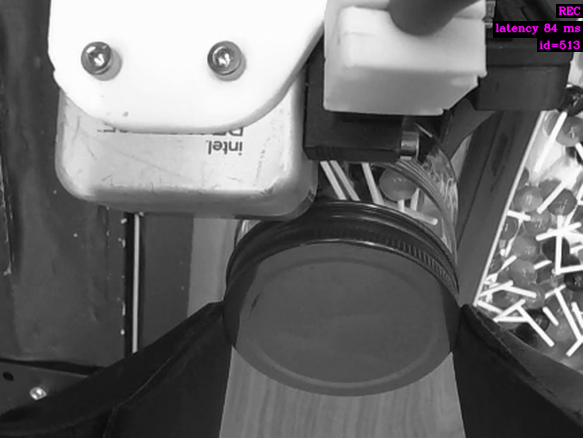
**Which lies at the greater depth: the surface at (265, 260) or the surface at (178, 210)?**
The surface at (265, 260)

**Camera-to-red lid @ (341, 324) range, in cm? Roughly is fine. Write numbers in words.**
Fourteen centimetres

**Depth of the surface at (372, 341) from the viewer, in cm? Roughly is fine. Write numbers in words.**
Fourteen centimetres

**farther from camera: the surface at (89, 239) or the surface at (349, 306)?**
The surface at (89, 239)

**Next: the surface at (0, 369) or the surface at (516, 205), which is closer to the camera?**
The surface at (516, 205)

